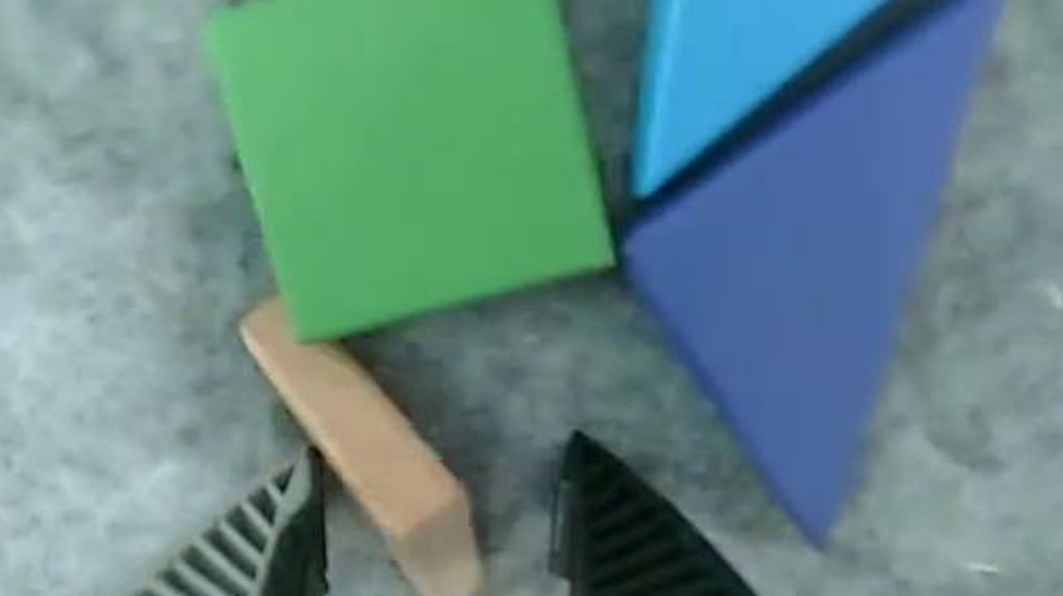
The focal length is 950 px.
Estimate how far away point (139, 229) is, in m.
0.110
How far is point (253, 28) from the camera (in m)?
0.095
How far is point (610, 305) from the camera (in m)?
0.114
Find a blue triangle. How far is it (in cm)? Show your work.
Location: (774, 265)
Opposite edges: (683, 189), (916, 260)
Apparent size = √((916 - 683)² + (260 - 189)²) = 244 px
Real size ≈ 2.7 cm
Depth = focal length · real size / apparent size = 950 · 2.7 / 244 = 10.5 cm
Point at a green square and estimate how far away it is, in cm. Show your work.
Location: (400, 97)
Opposite edges: (248, 178), (577, 92)
Apparent size = √((577 - 248)² + (178 - 92)²) = 340 px
Real size ≈ 3.5 cm
Depth = focal length · real size / apparent size = 950 · 3.5 / 340 = 9.8 cm
